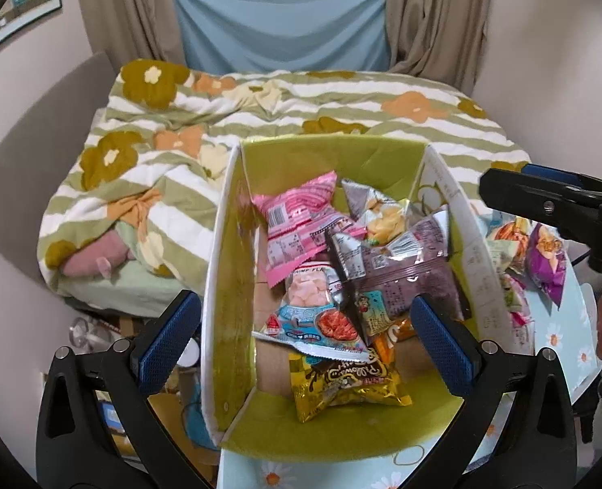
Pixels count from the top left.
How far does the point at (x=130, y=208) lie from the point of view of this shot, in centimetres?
56.4 centimetres.

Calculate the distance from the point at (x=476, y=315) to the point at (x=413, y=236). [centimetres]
11.6 centimetres.

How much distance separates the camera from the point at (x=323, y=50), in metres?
1.116 metres.

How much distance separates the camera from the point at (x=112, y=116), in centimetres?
71.3 centimetres.

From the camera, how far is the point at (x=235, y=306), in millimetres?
234 millimetres.

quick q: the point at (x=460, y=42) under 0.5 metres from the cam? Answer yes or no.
No.

